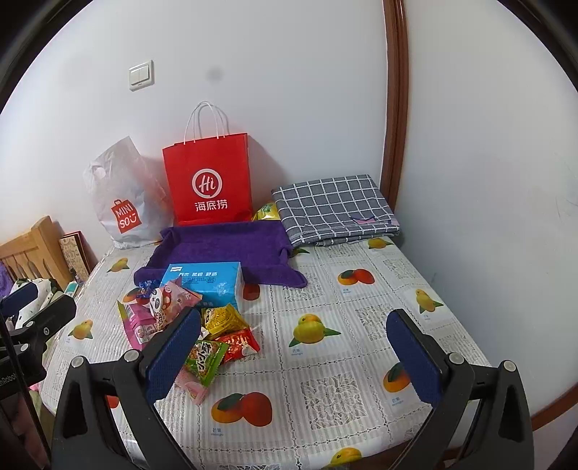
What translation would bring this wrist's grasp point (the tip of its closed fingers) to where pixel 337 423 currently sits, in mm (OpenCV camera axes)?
(56, 193, 89)

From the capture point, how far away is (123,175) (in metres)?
0.436

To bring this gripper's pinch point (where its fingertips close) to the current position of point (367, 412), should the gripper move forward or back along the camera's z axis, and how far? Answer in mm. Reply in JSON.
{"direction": "forward", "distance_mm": 97}

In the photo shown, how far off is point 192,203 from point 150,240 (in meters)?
0.183

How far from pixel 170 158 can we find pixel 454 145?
0.737 meters

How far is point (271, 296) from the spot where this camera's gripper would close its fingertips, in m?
0.305

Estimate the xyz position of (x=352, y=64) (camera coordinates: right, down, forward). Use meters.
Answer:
(0.183, -0.560, 0.503)

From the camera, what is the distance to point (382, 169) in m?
0.722

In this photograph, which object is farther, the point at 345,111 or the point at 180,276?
the point at 345,111

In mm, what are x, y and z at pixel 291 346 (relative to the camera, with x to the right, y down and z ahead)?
(-3, 158, 326)

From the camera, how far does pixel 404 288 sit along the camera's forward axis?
422 mm

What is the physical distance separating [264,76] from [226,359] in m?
0.687

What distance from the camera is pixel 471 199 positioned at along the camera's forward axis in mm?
403

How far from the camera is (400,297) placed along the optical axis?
404mm

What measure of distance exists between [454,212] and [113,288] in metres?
0.896

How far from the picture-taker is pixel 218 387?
26.1cm

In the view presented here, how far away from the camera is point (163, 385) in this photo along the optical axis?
0.062 m

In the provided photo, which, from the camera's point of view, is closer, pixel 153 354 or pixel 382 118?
pixel 153 354

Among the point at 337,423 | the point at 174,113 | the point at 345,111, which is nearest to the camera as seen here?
the point at 337,423

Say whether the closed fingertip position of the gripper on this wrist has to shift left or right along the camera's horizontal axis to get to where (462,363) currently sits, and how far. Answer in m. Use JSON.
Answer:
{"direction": "right", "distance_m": 0.061}

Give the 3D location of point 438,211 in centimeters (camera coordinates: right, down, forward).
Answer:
(41.1, -9.9, 53.4)

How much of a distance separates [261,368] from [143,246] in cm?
53.4

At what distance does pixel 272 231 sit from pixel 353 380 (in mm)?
424

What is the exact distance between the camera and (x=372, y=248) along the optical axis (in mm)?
561

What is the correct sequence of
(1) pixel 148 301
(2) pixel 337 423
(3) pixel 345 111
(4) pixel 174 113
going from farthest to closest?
1. (3) pixel 345 111
2. (4) pixel 174 113
3. (1) pixel 148 301
4. (2) pixel 337 423

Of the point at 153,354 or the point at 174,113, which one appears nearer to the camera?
the point at 153,354

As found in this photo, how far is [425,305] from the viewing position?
373 millimetres
